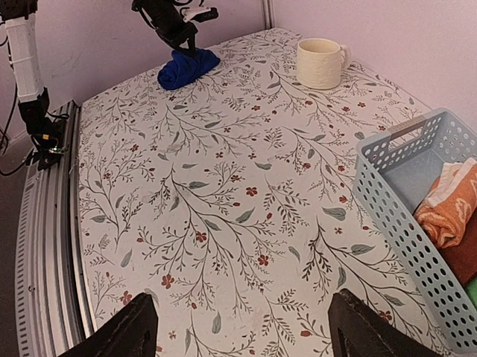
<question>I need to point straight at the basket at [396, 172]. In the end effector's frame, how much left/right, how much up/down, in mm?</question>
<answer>239 millimetres right; 51 millimetres down.</answer>
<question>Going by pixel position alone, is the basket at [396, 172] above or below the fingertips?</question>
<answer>Above.</answer>
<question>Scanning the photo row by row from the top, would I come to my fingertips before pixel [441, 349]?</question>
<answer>Yes.</answer>
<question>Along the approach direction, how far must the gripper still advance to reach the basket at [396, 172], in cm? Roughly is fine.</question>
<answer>24 centimetres.</answer>
